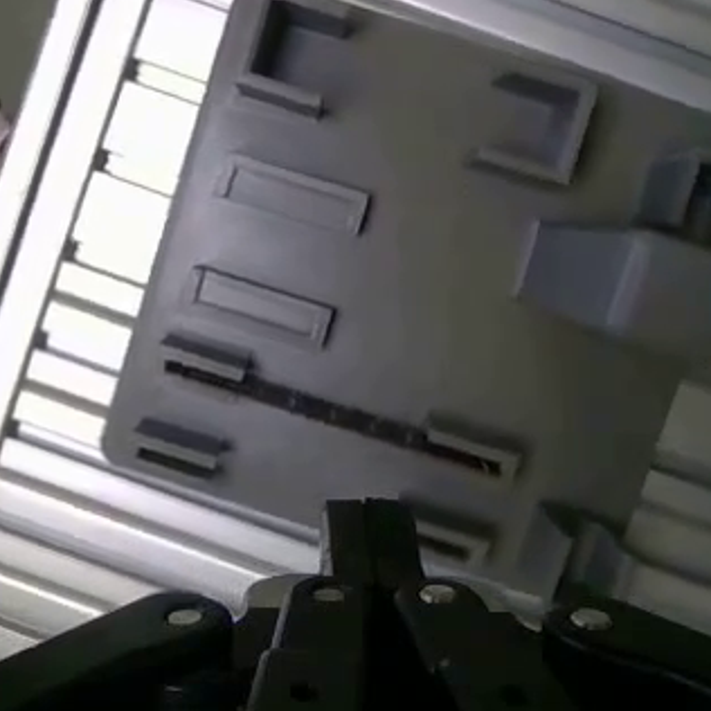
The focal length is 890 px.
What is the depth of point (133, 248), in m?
0.37
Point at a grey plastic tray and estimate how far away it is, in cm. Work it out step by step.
Pixel: (343, 340)
Edge pixels: (171, 216), (684, 370)
Apparent size = sqrt((684 - 171)**2 + (370 - 216)**2) = 536 px
Actual size ~ 21.7 cm
Distance from the camera = focal length * actual size / apparent size = 890 * 21.7 / 536 = 36.0 cm
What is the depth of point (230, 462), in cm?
36.3
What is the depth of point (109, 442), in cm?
36.4
